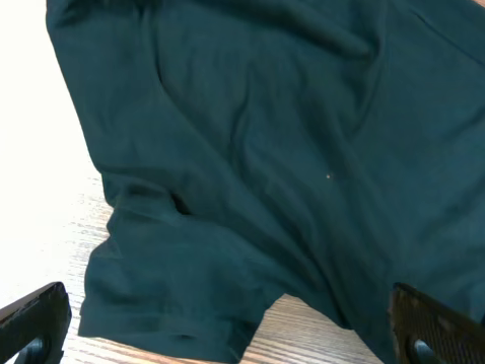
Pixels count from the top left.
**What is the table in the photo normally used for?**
It is normally used as a flat surface to put things on or work at.

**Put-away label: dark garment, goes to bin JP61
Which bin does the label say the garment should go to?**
Bin JP61

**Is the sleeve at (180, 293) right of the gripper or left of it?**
The sleeve at (180, 293) lies to the gripper's left.

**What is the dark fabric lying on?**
A light wooden surface.

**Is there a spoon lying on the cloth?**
No, there isn't.

